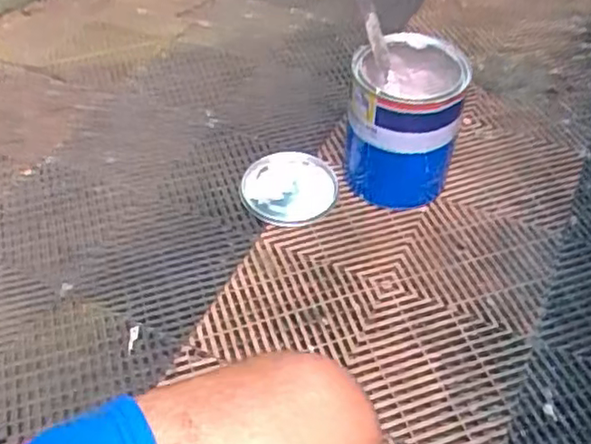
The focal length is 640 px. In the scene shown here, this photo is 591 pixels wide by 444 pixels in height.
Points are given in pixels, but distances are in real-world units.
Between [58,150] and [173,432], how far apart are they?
818mm

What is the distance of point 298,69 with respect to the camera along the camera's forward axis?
48.68 inches

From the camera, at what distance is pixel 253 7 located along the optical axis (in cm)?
132.1

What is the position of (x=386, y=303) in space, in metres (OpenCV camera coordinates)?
(0.123, 0.110, 0.879)

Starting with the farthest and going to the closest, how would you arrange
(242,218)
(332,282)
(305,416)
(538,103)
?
(538,103), (242,218), (332,282), (305,416)

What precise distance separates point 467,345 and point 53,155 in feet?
2.384

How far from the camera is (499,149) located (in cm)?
106.2

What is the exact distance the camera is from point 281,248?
944 millimetres

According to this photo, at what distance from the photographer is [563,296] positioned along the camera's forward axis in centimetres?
87.2

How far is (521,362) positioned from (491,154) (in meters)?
0.375

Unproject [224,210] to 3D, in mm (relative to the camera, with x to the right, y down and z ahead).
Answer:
(-112, -18, 1003)

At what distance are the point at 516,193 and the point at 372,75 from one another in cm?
29.9

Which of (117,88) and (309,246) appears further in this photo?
(117,88)

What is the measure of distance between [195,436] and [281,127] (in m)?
0.796

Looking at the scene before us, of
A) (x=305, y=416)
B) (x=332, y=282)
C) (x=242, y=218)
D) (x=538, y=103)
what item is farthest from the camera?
(x=538, y=103)

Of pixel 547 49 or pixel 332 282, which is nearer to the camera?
pixel 332 282

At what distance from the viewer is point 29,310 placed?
0.883m

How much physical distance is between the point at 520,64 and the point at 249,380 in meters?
0.968

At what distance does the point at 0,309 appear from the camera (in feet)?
2.906

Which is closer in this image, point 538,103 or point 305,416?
point 305,416

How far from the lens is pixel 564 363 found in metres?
0.812

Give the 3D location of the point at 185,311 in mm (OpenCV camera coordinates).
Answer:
(-150, 121, 871)

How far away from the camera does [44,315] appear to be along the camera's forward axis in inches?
34.22
